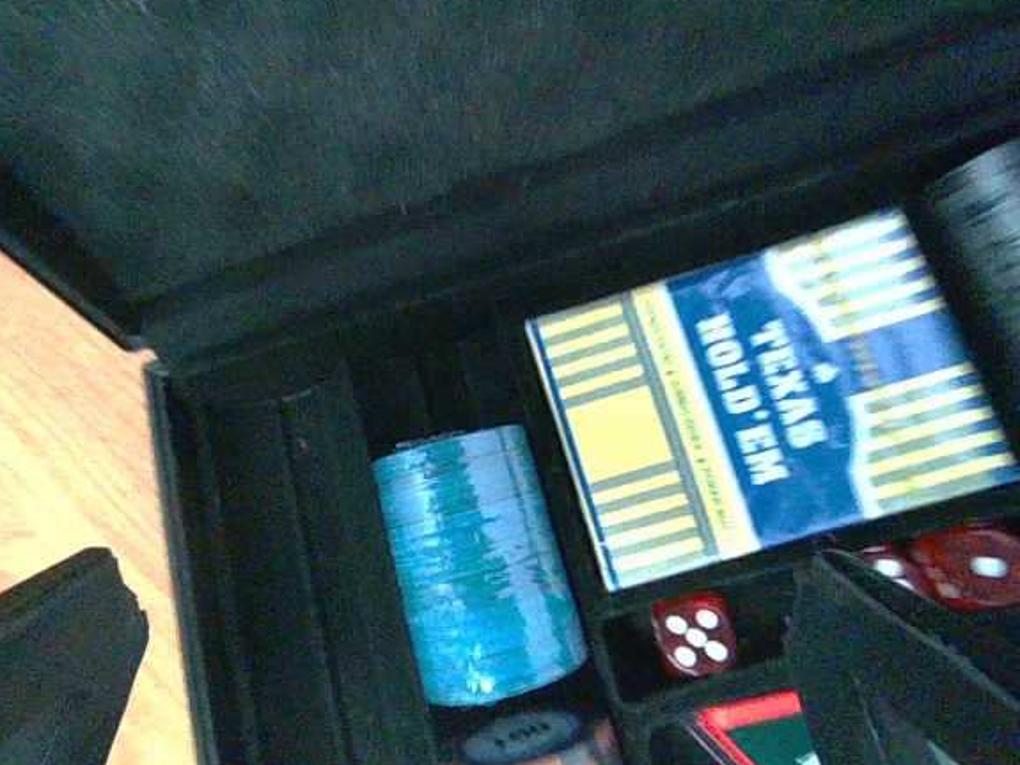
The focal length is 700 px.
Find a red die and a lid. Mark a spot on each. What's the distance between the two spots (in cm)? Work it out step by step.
Red die: pixel (694, 634), depth ≈ 15.6 cm
Lid: pixel (229, 128), depth ≈ 14.5 cm
Gap in the image plane ≈ 15.0 cm
Depth gap = 15.6 - 14.5 = 1.1 cm
Total distance = sqrt(gap in the image plane^2 + depth gap^2) = sqrt(15.0^2 + 1.1^2) = 15.0 cm
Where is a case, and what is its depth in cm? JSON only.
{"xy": [304, 155], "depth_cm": 15.5}
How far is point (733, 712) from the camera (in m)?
0.16
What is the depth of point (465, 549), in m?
0.15
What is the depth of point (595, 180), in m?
0.16
